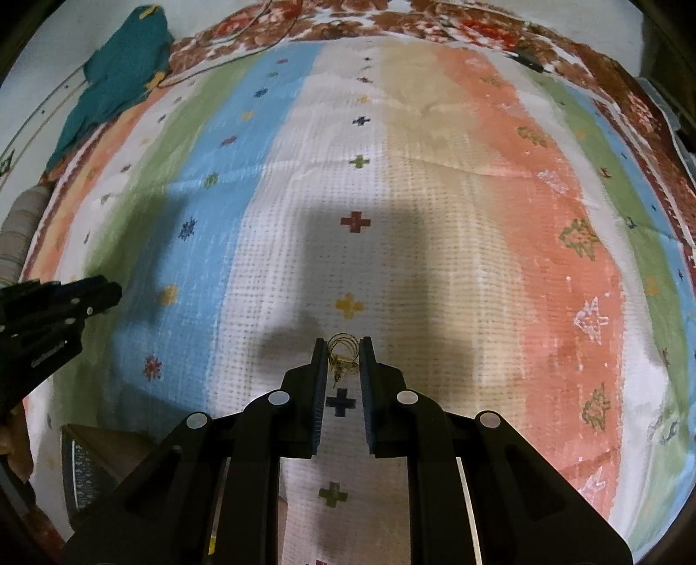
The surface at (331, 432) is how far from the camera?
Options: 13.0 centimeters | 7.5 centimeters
13.0 centimeters

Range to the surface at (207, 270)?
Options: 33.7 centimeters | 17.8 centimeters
17.8 centimeters

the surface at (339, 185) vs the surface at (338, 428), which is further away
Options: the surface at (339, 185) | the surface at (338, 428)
the surface at (339, 185)

